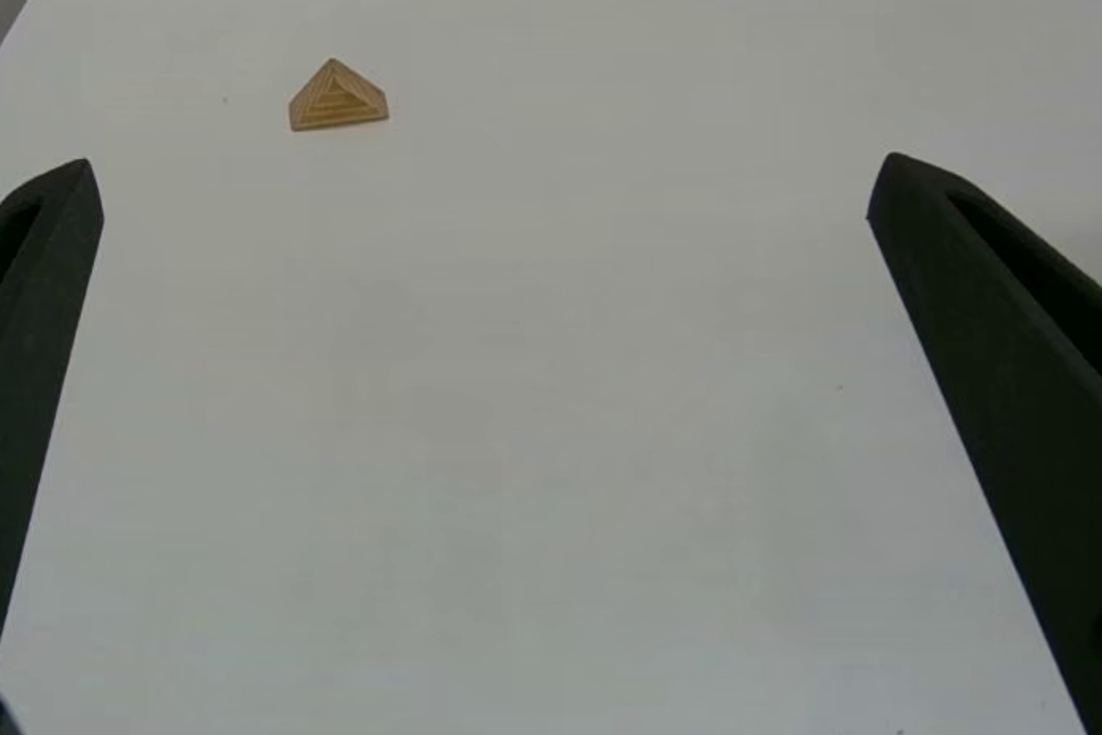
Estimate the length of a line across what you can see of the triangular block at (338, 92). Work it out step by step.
Real span ≈ 4.3 cm
Endpoints: (292, 99), (377, 87)
Span in pixels = √((377 − 292)² + (99 − 87)²) = 86 px
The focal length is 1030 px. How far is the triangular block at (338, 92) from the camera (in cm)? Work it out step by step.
Distance = focal length × real span ÷ span in pixels = 1030 × 4.3 ÷ 86 = 51.5 cm
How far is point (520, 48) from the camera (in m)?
0.550
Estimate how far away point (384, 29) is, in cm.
57.3
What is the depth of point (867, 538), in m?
0.318
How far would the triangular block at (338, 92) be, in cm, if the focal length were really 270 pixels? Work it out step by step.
Distance = focal length × real span ÷ span in pixels = 270 × 4.3 ÷ 86 = 13.5 cm
